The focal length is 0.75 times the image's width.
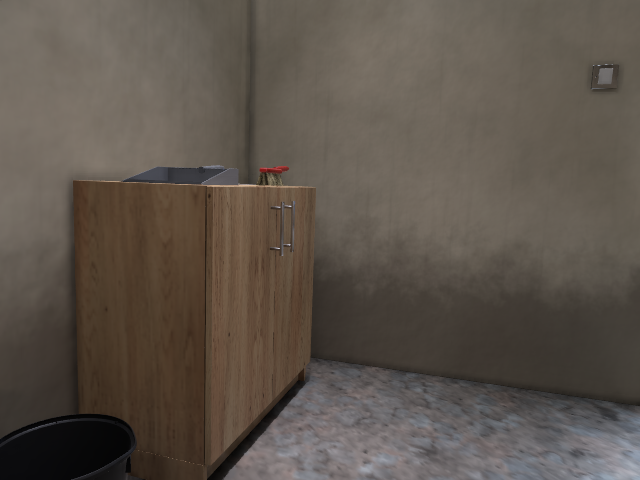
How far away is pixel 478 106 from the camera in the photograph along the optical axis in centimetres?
193.8

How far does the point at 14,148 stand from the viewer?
1116 millimetres

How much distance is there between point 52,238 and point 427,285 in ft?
4.70

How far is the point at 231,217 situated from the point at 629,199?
1.50m

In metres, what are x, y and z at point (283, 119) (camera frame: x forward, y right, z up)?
(2.194, -0.166, 0.547)

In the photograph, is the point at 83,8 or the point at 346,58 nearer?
the point at 83,8

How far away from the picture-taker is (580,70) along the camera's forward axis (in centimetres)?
181.7

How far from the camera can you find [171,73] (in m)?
1.66

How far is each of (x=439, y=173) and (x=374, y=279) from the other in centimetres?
53.5

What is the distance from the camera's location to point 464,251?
79.17 inches

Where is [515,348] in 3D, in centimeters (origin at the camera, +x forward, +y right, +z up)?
(198.8, 80.4, -44.6)

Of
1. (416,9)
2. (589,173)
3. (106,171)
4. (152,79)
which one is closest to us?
(106,171)

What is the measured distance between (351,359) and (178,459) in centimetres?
107.2

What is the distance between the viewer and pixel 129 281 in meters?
1.26

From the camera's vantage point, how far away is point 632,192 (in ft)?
5.92

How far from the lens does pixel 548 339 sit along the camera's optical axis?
1.95 m

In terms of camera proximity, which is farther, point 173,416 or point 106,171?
point 106,171

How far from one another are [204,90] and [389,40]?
794mm

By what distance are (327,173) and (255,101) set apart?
1.576ft

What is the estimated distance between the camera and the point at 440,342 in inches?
81.85

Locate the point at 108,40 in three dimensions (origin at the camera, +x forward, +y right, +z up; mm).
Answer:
(1371, -600, 566)

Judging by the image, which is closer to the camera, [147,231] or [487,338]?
[147,231]

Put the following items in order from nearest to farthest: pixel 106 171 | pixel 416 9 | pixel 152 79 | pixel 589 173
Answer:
pixel 106 171 < pixel 152 79 < pixel 589 173 < pixel 416 9
